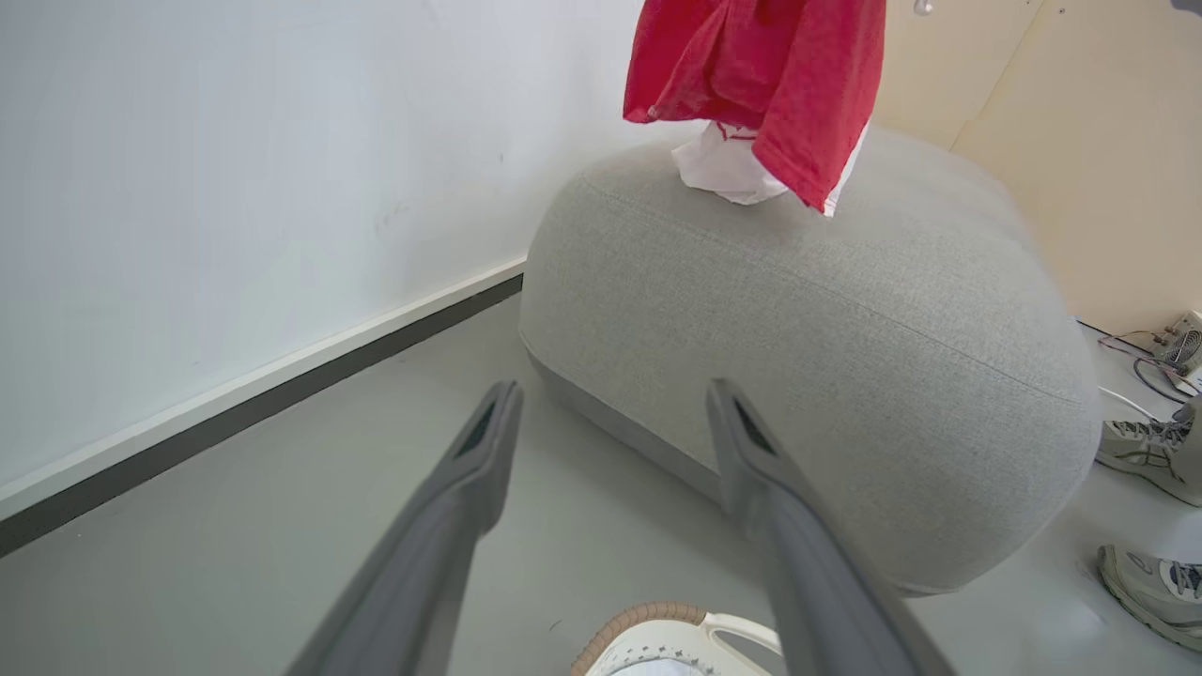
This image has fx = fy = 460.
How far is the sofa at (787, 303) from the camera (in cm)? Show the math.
True size ~ 52.0 cm
Edge pixels: (558, 192), (1094, 454)
Size in the image = sqrt((1094 - 558)**2 + (454 - 192)**2) = 597 px
Distance from the camera = focal length * true size / size in the image = 460 * 52.0 / 597 = 40.1 cm
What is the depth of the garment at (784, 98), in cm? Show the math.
True size ~ 20.2 cm
Edge pixels: (627, 78), (871, 110)
Size in the image = sqrt((871 - 627)**2 + (110 - 78)**2) = 246 px
Distance from the camera = focal length * true size / size in the image = 460 * 20.2 / 246 = 37.8 cm
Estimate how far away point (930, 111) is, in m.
1.196
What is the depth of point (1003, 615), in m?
0.533
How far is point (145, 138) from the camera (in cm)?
33.4
